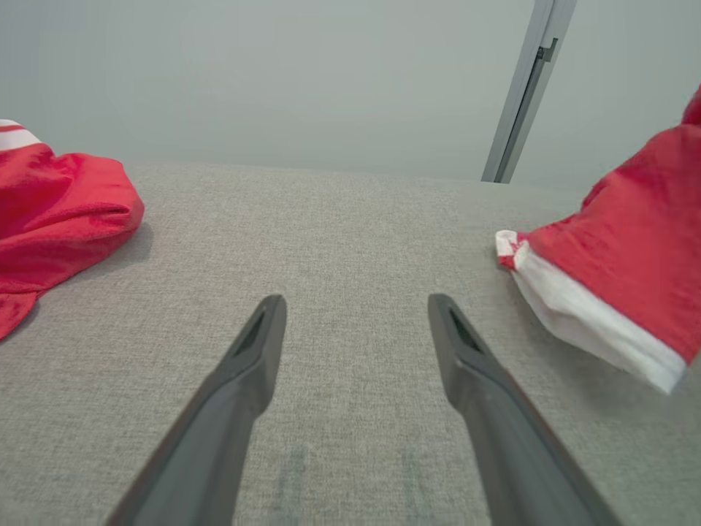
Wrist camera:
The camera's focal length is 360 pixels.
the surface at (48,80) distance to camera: 24 inches
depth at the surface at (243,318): 8 inches
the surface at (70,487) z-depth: 5 inches
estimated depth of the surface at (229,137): 26 inches
